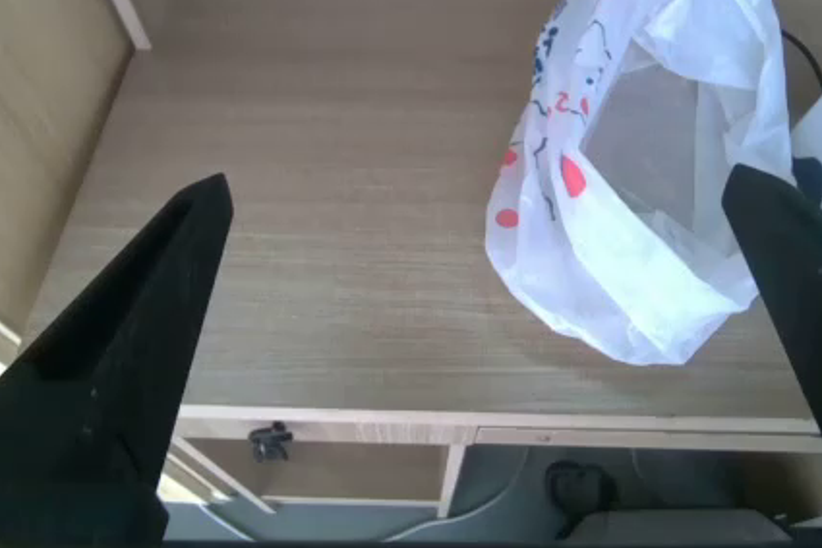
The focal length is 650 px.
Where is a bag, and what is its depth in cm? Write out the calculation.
Pixel: (654, 109)
Opposite edges: (533, 82), (790, 158)
Apparent size = √((790 − 533)² + (158 − 82)²) = 268 px
Real size ≈ 20.2 cm
Distance = focal length × real size ÷ apparent size = 650 × 20.2 ÷ 268 = 49.0 cm
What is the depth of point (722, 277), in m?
0.398
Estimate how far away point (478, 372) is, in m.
0.413
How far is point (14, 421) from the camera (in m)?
0.074
